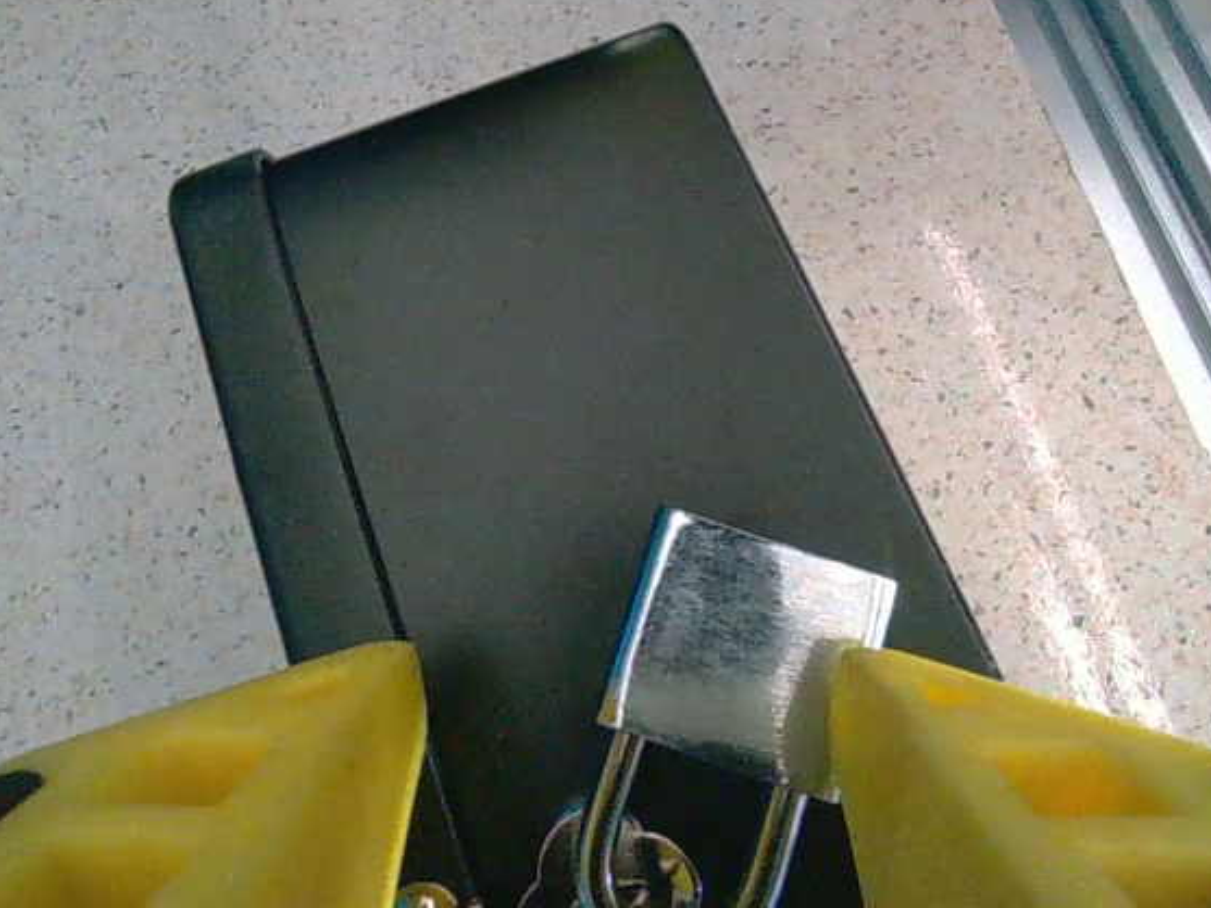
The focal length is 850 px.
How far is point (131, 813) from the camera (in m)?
0.06
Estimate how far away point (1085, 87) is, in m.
0.32
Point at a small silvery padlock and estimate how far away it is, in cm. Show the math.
Position in the image: (742, 620)
Edges: (604, 700), (831, 768)
Size in the image = sqrt((831 - 604)^2 + (768 - 700)^2) = 237 px
True size ≈ 2.5 cm
Distance from the camera = focal length * true size / size in the image = 850 * 2.5 / 237 = 9.0 cm
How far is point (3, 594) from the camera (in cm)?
29.5
